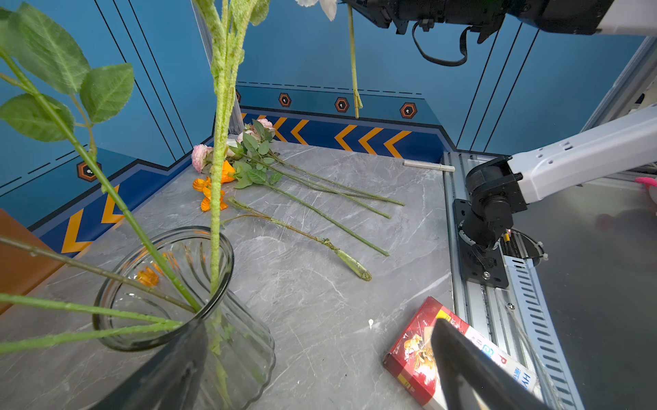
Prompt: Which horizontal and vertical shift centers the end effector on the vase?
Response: 8.5 centimetres to the left, then 20.2 centimetres down

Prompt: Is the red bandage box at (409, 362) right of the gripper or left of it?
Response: right

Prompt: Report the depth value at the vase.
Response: 26.0 centimetres

